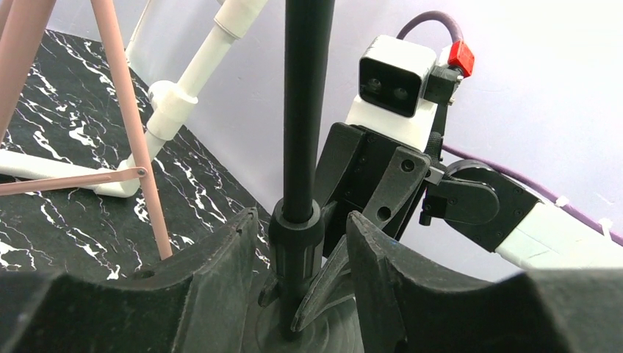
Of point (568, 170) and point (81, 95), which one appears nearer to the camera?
point (568, 170)

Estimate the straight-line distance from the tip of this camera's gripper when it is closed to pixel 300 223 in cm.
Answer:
2.6

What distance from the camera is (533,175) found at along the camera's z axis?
50.7 centimetres

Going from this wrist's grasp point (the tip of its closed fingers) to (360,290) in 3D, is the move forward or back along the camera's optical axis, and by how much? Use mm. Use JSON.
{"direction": "back", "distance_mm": 38}

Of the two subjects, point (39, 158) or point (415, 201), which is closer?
point (415, 201)

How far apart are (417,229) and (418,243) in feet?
0.09

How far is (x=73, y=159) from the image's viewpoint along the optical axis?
0.42 meters

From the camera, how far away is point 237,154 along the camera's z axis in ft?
2.24

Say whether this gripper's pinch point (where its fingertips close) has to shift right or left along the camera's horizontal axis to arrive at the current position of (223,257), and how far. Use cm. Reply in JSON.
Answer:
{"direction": "left", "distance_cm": 2.1}

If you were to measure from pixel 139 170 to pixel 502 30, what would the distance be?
0.55 metres

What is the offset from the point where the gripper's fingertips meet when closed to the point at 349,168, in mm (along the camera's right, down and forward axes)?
(31, -25, 61)

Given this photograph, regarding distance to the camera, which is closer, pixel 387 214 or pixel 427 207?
pixel 387 214

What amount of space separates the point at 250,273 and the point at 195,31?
0.69m

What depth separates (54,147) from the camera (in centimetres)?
41.3

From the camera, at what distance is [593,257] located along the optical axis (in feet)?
0.79

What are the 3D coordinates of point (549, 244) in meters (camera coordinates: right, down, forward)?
(0.193, 0.051, 0.247)

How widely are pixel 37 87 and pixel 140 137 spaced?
335 mm

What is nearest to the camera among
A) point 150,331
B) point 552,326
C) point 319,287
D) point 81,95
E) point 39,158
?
point 552,326

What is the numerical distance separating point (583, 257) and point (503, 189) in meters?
0.08

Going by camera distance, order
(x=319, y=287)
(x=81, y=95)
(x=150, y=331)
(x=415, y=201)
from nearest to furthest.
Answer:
(x=150, y=331) < (x=319, y=287) < (x=415, y=201) < (x=81, y=95)

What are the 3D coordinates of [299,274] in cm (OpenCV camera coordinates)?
(-0.3, 4.3, 14.5)

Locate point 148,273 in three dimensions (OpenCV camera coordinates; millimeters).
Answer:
(-38, 23, 77)

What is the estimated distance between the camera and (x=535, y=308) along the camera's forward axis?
3.3 centimetres

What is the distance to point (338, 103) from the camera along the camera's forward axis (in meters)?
0.58

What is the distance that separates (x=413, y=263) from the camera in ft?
0.28

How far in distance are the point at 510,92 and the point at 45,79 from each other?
73.4 cm

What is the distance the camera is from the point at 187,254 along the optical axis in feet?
0.30
